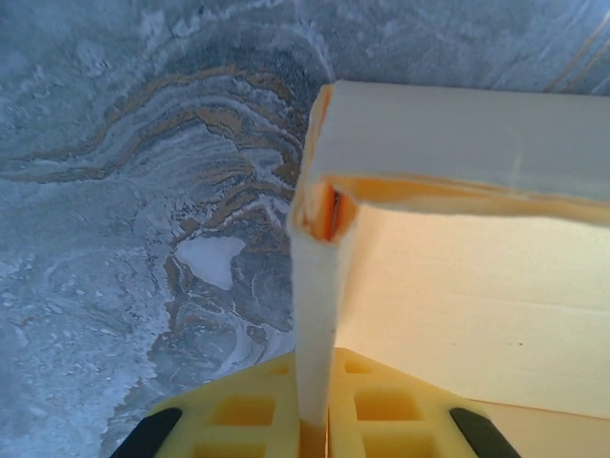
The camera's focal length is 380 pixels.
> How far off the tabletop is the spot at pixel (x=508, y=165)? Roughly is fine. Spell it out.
twenty-one millimetres
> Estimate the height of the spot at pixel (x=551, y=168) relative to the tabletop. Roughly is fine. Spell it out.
twenty-one millimetres
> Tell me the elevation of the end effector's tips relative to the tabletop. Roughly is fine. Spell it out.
twenty millimetres
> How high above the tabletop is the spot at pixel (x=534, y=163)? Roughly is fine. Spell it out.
twenty millimetres
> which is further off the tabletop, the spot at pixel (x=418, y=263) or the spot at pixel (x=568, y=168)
the spot at pixel (x=568, y=168)
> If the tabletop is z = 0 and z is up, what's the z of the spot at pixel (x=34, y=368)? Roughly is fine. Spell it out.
zero millimetres
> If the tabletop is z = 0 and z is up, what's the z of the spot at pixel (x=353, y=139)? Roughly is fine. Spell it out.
nineteen millimetres
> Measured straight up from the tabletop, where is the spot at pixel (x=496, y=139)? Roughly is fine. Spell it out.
sixteen millimetres
